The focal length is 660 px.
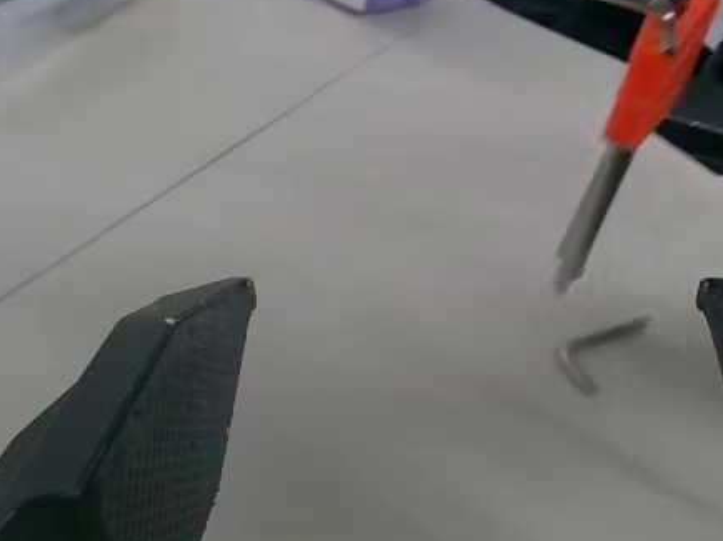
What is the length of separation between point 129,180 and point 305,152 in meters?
0.10

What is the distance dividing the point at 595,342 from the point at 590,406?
0.04 meters

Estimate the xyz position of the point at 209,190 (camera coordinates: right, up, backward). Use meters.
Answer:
(-0.071, 0.038, -0.318)

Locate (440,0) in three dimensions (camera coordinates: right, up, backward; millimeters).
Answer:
(79, 270, -642)

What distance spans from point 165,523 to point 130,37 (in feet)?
1.31

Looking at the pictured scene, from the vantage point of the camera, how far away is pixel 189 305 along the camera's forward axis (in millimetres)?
84

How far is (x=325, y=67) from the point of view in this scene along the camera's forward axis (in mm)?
453

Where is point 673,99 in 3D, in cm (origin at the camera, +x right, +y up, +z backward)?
(5.5, 3.0, -11.0)

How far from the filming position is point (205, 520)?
0.270ft

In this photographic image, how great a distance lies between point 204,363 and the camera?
0.273 feet

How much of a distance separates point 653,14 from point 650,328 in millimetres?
246

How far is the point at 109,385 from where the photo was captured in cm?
6.9

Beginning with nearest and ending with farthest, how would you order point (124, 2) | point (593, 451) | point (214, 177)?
point (593, 451), point (214, 177), point (124, 2)

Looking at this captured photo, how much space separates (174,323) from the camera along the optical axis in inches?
3.03

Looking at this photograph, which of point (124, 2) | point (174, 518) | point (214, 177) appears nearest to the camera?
point (174, 518)

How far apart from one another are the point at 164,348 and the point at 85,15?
0.39m

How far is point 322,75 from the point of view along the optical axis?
17.40 inches

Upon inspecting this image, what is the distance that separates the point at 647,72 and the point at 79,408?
9.5 cm

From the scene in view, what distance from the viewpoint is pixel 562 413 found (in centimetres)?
26.1

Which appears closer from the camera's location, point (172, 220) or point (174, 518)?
point (174, 518)

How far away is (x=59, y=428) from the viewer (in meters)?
0.07

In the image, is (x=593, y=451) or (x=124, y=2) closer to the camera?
(x=593, y=451)

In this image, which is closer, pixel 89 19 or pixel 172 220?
pixel 172 220
